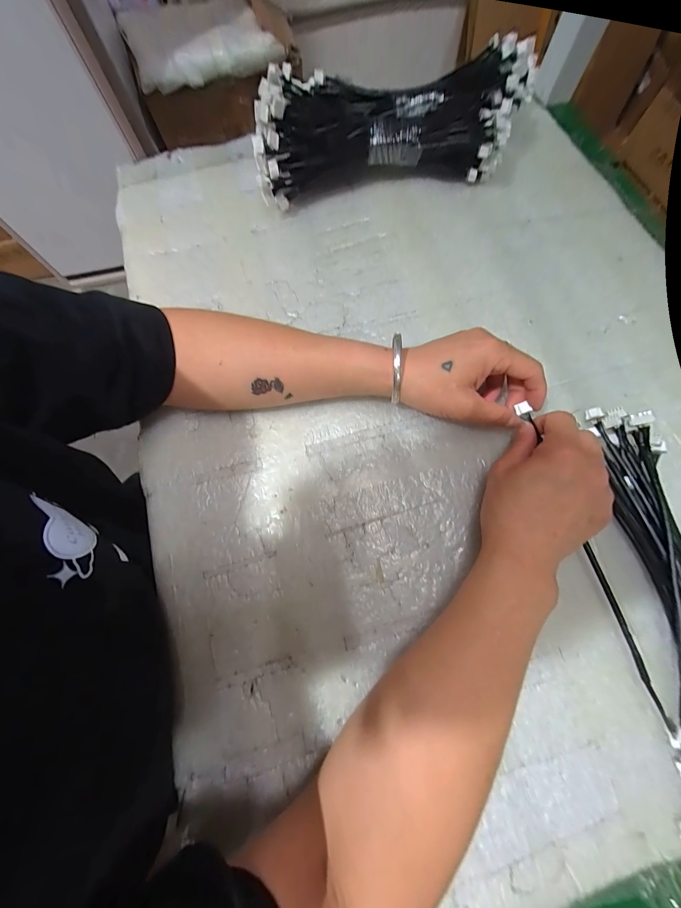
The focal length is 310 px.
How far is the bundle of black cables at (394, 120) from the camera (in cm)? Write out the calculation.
Opposite edges: (253, 137), (530, 100)
Physical size ≈ 30.8 cm
Size in the image = √((530 − 253)² + (137 − 100)²) = 279 px
Distance = focal length × physical size / size in the image = 310 × 30.8 / 279 = 34.2 cm
